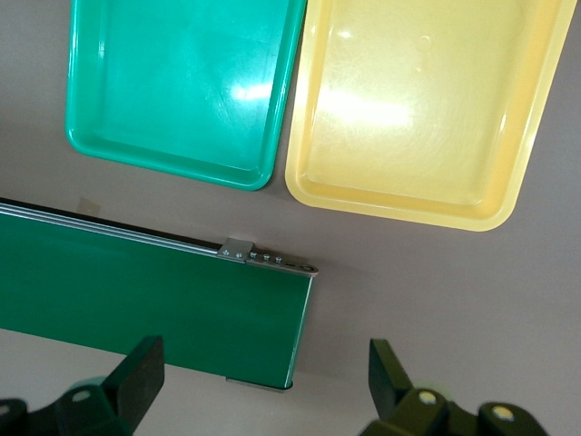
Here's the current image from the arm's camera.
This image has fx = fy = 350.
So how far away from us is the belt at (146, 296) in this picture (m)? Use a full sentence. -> Looking through the camera, the belt at (146, 296) is about 0.408 m away.
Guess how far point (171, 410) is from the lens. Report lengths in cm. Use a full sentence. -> Point (171, 410) appears at a camera distance of 52.8 cm.
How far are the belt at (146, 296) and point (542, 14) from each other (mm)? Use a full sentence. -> The real-world distance between the belt at (146, 296) and point (542, 14) is approximately 530 mm.
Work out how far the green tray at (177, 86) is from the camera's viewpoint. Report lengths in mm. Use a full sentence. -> The range from the camera to the green tray at (177, 86) is 418 mm.
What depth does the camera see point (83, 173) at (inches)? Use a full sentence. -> Point (83, 173) lies at roughly 17.8 in from the camera.
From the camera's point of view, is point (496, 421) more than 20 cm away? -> no
